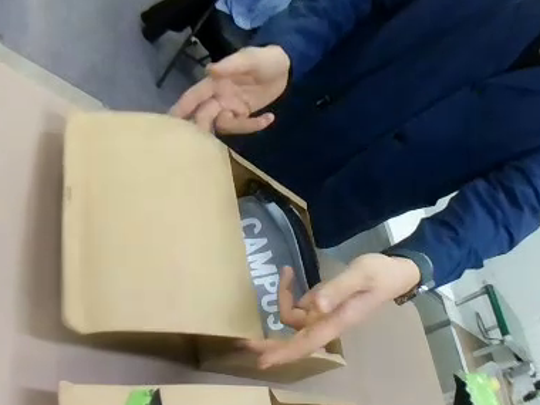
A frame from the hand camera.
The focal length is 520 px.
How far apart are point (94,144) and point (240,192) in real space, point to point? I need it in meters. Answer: 0.233 meters
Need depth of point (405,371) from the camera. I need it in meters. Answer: 0.998 meters
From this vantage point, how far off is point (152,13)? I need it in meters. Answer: 2.260 meters
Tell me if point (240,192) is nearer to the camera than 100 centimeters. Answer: Yes
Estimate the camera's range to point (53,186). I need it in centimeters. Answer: 45.3 centimeters
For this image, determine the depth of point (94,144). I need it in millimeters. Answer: 466 millimeters
